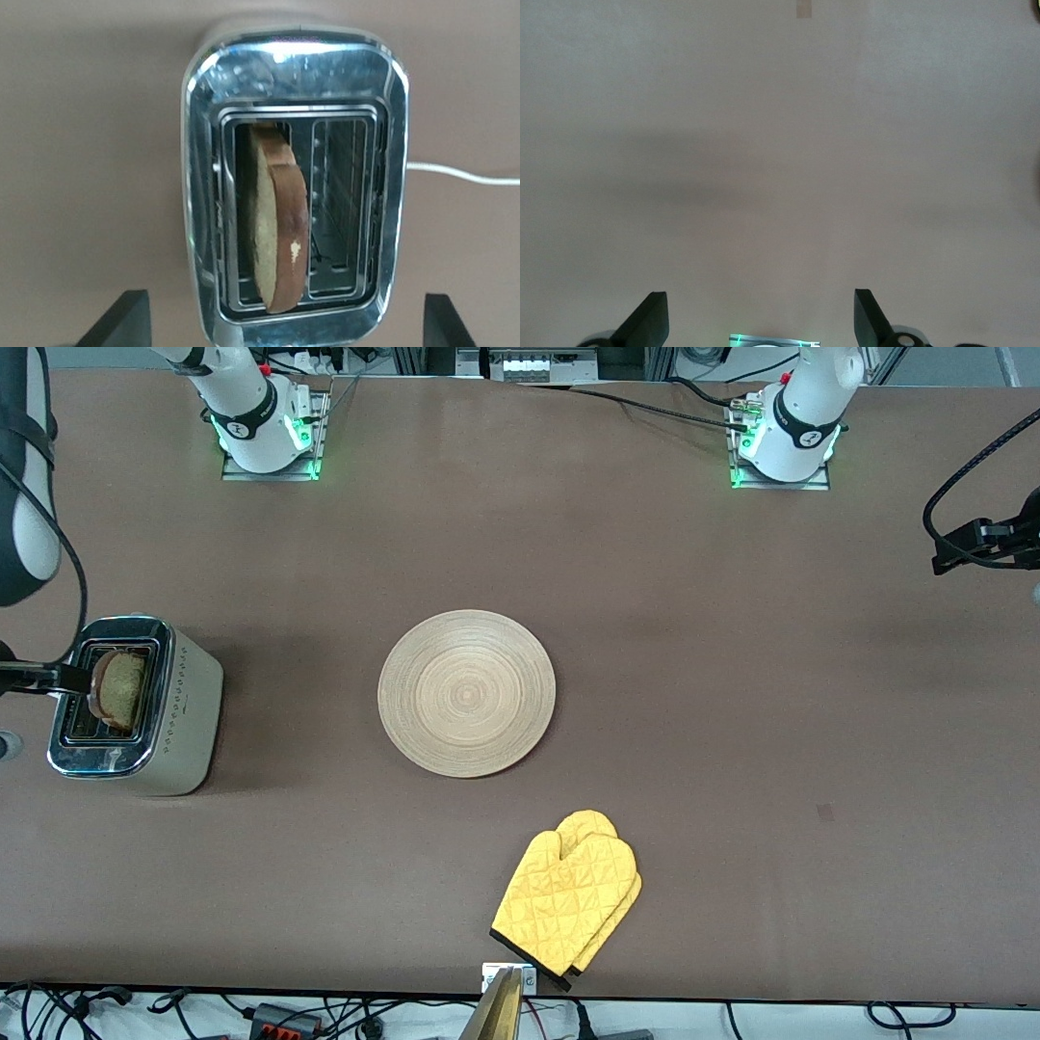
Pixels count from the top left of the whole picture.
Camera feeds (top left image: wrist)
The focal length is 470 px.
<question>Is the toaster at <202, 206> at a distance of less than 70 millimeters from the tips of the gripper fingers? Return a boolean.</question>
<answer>False</answer>
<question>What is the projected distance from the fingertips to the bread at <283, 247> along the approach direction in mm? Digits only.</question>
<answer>103</answer>
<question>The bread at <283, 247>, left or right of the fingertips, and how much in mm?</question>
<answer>left by 11</answer>
